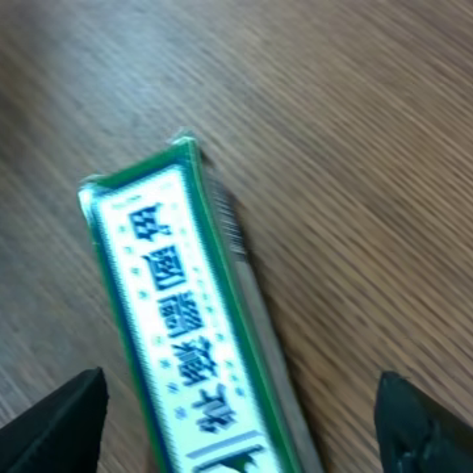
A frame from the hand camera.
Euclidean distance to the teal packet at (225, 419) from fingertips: 0.7 cm
